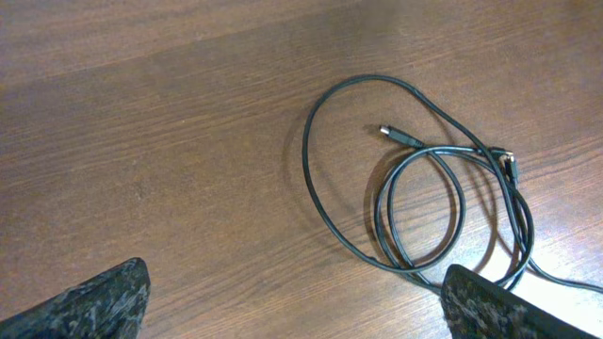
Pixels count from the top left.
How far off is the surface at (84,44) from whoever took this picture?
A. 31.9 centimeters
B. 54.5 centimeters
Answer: A. 31.9 centimeters
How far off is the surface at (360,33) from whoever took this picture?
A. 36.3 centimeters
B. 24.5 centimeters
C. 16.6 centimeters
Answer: A. 36.3 centimeters
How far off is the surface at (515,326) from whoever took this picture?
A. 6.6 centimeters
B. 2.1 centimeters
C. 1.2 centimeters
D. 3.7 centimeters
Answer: A. 6.6 centimeters
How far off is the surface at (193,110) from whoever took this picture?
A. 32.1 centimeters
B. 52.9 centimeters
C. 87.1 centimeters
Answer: A. 32.1 centimeters
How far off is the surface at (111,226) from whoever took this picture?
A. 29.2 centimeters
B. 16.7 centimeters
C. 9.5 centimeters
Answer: A. 29.2 centimeters
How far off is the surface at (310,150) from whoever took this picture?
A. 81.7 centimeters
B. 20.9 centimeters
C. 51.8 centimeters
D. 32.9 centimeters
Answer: D. 32.9 centimeters
